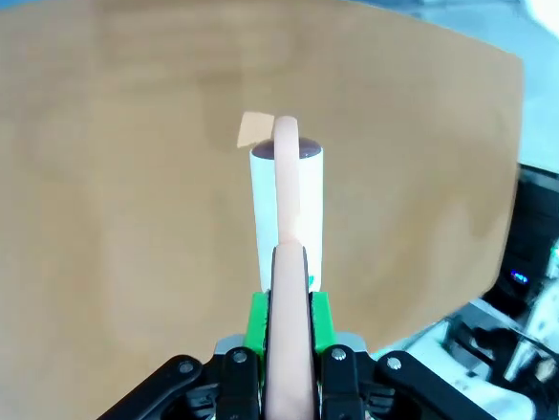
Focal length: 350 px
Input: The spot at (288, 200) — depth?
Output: The camera is 155 mm from the spot at (288, 200).
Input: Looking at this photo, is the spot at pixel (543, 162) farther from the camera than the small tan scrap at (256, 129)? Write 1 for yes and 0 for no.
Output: 1
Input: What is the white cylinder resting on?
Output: A broad tan surface
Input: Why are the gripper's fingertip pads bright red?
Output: They aren't red; the pads are bright green.
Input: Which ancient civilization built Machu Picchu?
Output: The Inca
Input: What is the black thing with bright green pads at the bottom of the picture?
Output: A robot gripper
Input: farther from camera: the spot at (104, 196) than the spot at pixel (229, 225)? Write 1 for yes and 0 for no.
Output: 0
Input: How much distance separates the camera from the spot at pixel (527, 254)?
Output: Roughly 1433 mm.
